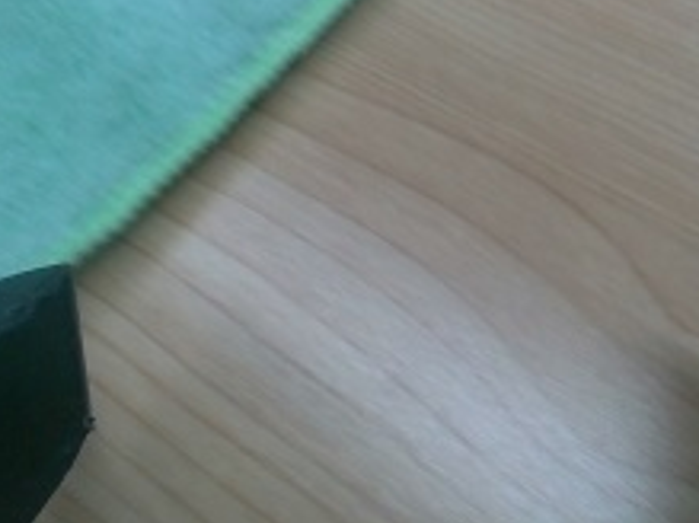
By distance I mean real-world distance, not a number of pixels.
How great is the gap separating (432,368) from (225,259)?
0.040m

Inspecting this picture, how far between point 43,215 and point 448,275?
7.3 centimetres

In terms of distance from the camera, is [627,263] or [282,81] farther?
[282,81]

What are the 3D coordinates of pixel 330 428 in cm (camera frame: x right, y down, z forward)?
(-0.3, 2.6, 10.7)

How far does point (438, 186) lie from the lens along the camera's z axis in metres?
0.124

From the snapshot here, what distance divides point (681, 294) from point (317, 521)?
68 millimetres

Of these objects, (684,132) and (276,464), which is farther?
(684,132)

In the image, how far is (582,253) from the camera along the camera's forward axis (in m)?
0.117

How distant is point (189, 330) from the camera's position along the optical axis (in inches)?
4.51

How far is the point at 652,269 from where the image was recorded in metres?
0.115

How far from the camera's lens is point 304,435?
0.106 meters

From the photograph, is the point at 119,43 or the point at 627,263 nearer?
the point at 627,263

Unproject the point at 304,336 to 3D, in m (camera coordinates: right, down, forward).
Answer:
(-0.007, 0.012, 0.113)

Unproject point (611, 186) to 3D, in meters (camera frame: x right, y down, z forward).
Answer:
(0.046, -0.013, 0.122)

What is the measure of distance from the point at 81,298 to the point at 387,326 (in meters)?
0.052

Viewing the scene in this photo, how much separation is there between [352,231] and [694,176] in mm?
61

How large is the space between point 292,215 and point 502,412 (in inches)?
1.92

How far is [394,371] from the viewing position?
0.361ft

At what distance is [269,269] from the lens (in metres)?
0.119

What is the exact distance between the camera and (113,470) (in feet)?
0.346

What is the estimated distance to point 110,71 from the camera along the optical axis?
13.9cm
